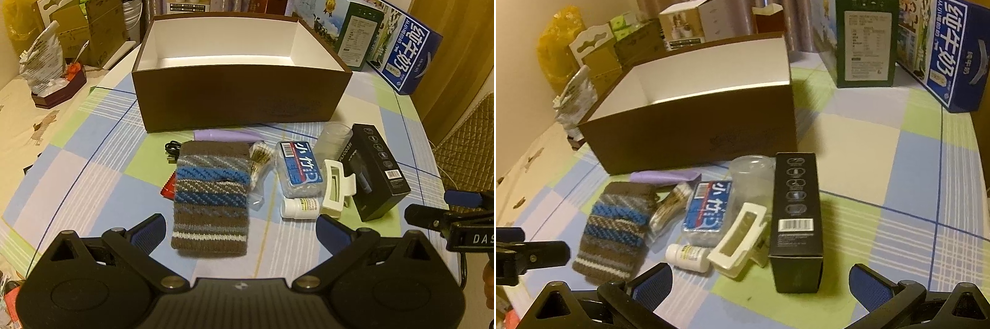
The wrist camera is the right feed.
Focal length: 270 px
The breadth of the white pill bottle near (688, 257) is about twenty-eight millimetres.
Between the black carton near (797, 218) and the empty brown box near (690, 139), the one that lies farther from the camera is the empty brown box.
